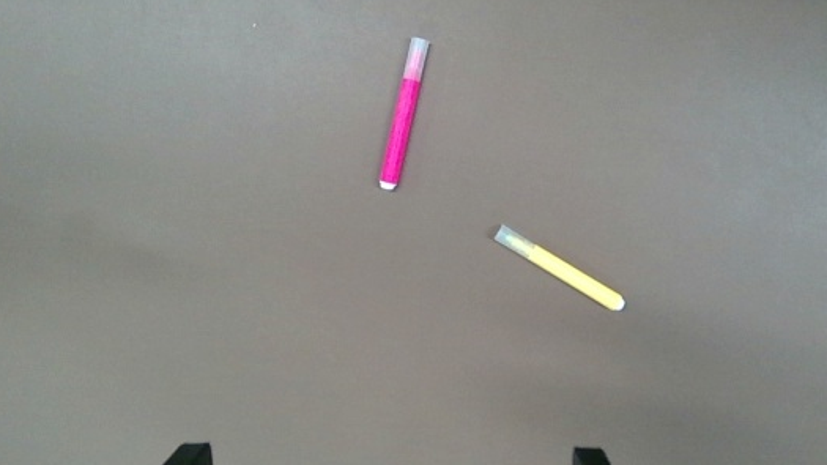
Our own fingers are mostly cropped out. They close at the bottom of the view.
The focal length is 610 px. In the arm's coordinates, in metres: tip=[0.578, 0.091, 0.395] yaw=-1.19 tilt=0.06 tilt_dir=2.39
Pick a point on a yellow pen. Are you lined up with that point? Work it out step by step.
Yellow pen: pixel (515, 241)
Spot straight below the gripper: (449, 243)
Error right in the picture ~ 0.060 m
Error up in the picture ~ 0.002 m
Picture right, in the arm's axes = (cos(yaw), sin(yaw)) = (cos(-1.19), sin(-1.19)) = (0.372, -0.928)
Picture up, in the arm's axes = (-sin(yaw), cos(yaw)) = (0.928, 0.372)
Move = error right * picture right + error up * picture up = 0.060 * (0.372, -0.928) + 0.002 * (0.928, 0.372) = (0.024, -0.055) m
New position = tip + move = (0.578, 0.091) + (0.024, -0.055) = (0.602, 0.036) m
Length of the move = sqrt(0.024**2 + (-0.055)**2) = 0.060 m
Lined up (within 0.02 m)? 0.060 >= 0.02, so no
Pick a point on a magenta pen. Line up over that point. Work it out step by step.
Magenta pen: pixel (407, 103)
Spot straight below the gripper: (449, 243)
Error right in the picture ~ -0.036 m
Error up in the picture ~ 0.125 m
Picture right, in the arm's axes = (cos(yaw), sin(yaw)) = (cos(-1.19), sin(-1.19)) = (0.372, -0.928)
Picture up, in the arm's axes = (-sin(yaw), cos(yaw)) = (0.928, 0.372)
Move = error right * picture right + error up * picture up = -0.036 * (0.372, -0.928) + 0.125 * (0.928, 0.372) = (0.103, 0.080) m
New position = tip + move = (0.578, 0.091) + (0.103, 0.080) = (0.681, 0.171) m
Length of the move = sqrt(0.103**2 + 0.080**2) = 0.130 m
Lined up to begin with (within 0.02 m)? 0.130 >= 0.02, so no
